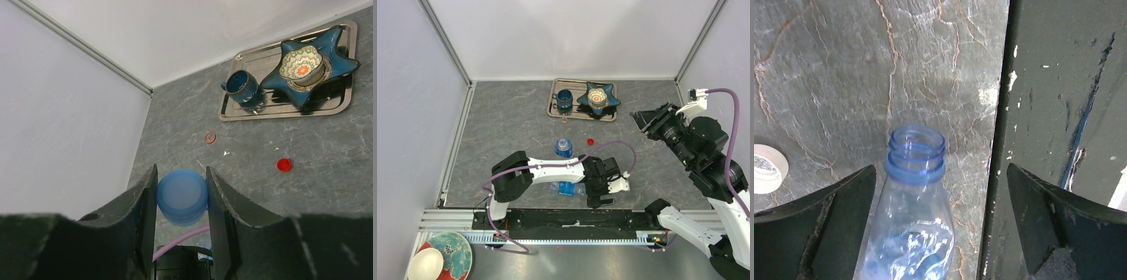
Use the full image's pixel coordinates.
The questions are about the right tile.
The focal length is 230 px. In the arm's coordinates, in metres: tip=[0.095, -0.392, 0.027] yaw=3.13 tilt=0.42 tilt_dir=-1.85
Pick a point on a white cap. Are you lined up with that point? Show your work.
White cap: at (766, 169)
Going straight down, the gripper lands at: (939, 161)
Offset right in the picture ≈ -0.113 m
Offset up in the picture ≈ 0.002 m
Picture right, in the arm's axes = (cos(yaw), sin(yaw)) = (cos(3.13), sin(3.13)) = (-1.000, 0.012)
Picture up, in the arm's axes = (-sin(yaw), cos(yaw)) = (-0.012, -1.000)
Move = offset right · picture right + offset up · picture up = -0.113 · (-1.000, 0.012) + 0.002 · (-0.012, -1.000) = (0.113, -0.003) m
Goal = tip + move = (0.095, -0.392) + (0.113, -0.003) = (0.208, -0.395) m
Length of the move = √(0.113² + (-0.003)²) = 0.113 m
Lined up (within 0.02 m)? 0.113 ≥ 0.02, so no
